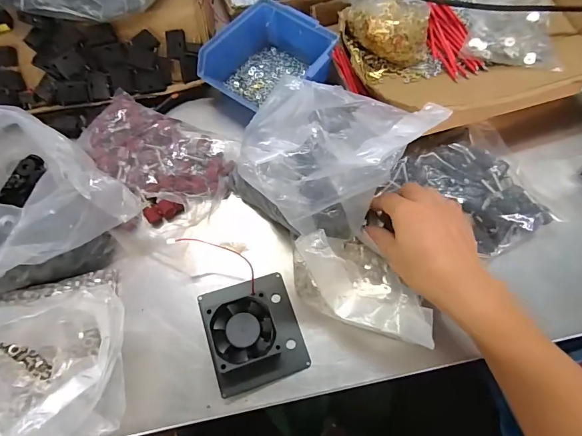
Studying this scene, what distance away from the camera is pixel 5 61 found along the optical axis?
0.457m

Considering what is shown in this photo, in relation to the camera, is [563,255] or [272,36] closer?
[563,255]

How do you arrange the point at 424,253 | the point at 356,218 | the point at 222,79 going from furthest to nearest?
1. the point at 222,79
2. the point at 356,218
3. the point at 424,253

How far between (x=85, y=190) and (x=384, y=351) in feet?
1.072

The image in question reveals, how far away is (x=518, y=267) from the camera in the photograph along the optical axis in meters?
0.393

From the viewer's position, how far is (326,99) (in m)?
0.324

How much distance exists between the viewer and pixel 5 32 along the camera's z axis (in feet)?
1.482

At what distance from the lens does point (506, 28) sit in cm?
49.5

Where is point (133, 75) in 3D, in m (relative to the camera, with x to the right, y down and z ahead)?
(-0.197, -0.179, 0.465)

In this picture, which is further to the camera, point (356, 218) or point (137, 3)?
point (137, 3)

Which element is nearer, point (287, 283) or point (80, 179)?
point (80, 179)

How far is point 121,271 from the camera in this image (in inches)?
15.84

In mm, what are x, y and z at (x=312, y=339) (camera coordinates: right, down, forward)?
(21, 121, 370)

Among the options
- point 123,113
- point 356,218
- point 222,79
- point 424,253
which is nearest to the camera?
point 424,253

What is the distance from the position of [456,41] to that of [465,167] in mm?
186

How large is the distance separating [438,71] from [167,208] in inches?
14.96

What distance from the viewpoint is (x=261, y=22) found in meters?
0.488

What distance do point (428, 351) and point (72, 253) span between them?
1.213 feet

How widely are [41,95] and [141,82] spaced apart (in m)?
0.127

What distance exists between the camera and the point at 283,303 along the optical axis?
38.2 centimetres

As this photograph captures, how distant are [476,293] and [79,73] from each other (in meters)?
0.502

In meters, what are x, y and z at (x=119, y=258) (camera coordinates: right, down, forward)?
(-0.187, 0.044, 0.406)

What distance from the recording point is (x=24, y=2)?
41.9cm
